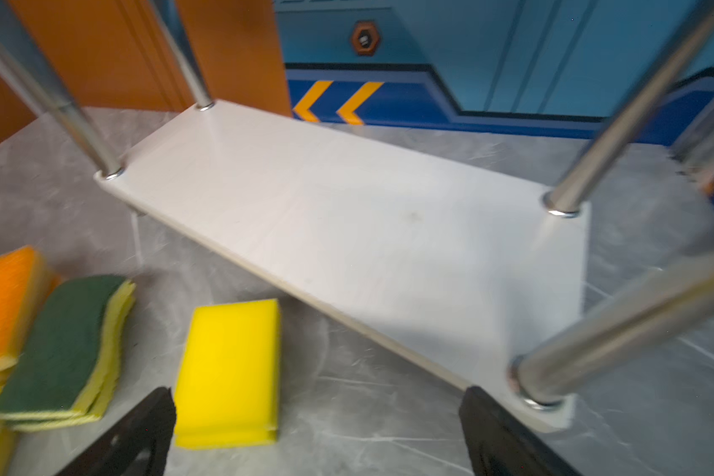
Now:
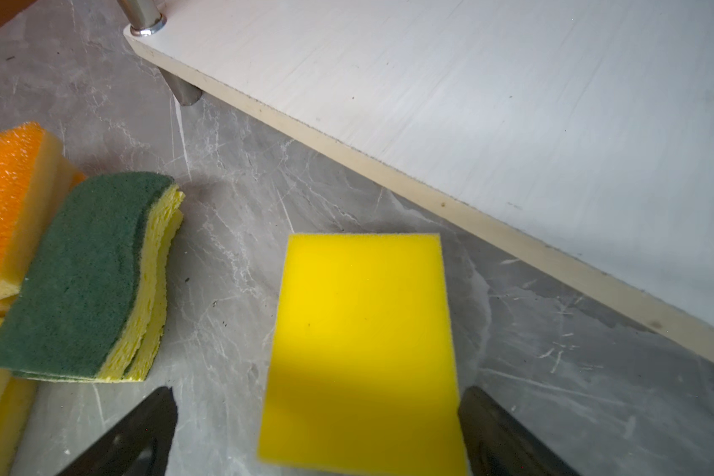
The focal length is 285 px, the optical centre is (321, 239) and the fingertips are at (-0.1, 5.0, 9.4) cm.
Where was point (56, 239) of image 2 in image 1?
[43, 325]
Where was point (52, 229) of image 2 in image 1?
[40, 318]
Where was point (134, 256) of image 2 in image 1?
[98, 331]
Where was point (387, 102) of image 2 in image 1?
[256, 223]
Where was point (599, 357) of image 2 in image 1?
[384, 360]
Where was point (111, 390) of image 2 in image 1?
[75, 431]
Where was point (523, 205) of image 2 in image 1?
[312, 280]
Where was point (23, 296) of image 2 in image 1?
[20, 365]
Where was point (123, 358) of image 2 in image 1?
[88, 399]
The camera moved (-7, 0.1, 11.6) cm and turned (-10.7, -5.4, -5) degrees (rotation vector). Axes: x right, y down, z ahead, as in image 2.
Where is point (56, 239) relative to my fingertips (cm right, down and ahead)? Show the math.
In image 1: (43, 325)
Lens distortion: small
Corrected for the turn = (43, 325) rotated by (10.7, 5.4, 5) degrees = (94, 244)
Disparity in x = 94 − 56 = 38 px
Pixels from centre = 94 − 321 = -227 px
Depth = (focal length × move right − pixels from centre × move ahead) ÷ disparity = (285 × (-7) − (-227) × 11.6) ÷ 38 = (-1995 − (-2633.2)) ÷ 38 = 638.2 ÷ 38 = 16.8 cm
Right of the camera = (x − centre x) × depth ÷ focal length = (56 − 321) × 16.8 ÷ 285 = -15.6 cm
Down from the camera = (y − centre y) × depth ÷ focal length = (239 − 239) × 16.8 ÷ 285 = 0.0 cm
From the fingertips = (right, down, depth) − fingertips = (-15.6, 0.0, 16.8) − (-0.1, 5.0, 9.4) = (-15.5, -5.0, 7.4) cm
Between the fingers? no
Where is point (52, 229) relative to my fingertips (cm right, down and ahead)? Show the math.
In image 1: (40, 318)
Lens distortion: small
Corrected for the turn = (40, 318) rotated by (10.7, 5.4, 5) degrees = (91, 238)
Disparity in x = 91 − 52 = 39 px
Pixels from centre = 91 − 321 = -230 px
Depth = (focal length × move right − pixels from centre × move ahead) ÷ disparity = (285 × (-7) − (-230) × 11.6) ÷ 39 = (-1995 − (-2668)) ÷ 39 = 673 ÷ 39 = 17.3 cm
Right of the camera = (x − centre x) × depth ÷ focal length = (52 − 321) × 17.3 ÷ 285 = -16.3 cm
Down from the camera = (y − centre y) × depth ÷ focal length = (229 − 239) × 17.3 ÷ 285 = -0.6 cm
From the fingertips = (right, down, depth) − fingertips = (-16.3, -0.6, 17.3) − (-0.1, 5.0, 9.4) = (-16.2, -5.6, 7.9) cm
Between the fingers? no
